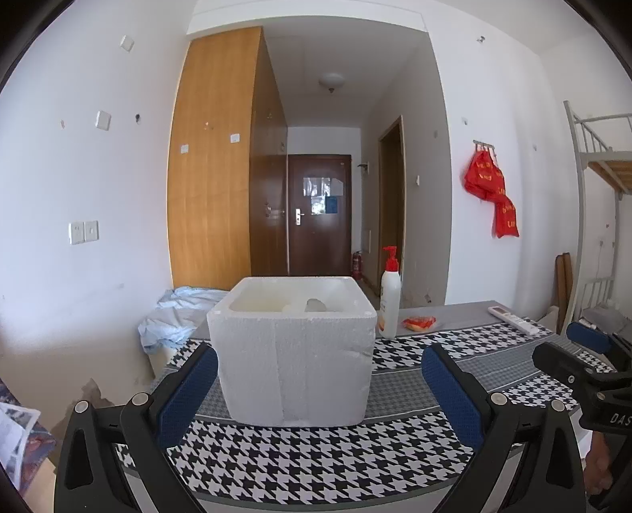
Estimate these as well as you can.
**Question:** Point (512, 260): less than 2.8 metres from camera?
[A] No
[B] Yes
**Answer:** B

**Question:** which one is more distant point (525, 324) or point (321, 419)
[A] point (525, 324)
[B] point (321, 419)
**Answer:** A

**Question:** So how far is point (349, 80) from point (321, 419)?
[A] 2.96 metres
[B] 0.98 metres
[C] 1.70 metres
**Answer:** A

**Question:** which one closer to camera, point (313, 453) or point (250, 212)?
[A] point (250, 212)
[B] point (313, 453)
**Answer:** B

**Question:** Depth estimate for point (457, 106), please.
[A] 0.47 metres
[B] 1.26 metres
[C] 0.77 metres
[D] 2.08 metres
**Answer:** B

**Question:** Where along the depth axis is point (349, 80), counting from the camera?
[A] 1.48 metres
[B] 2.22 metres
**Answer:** B

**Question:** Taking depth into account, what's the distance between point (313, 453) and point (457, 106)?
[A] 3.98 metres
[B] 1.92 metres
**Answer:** B

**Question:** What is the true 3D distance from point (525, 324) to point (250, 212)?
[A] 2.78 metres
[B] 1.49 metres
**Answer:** B

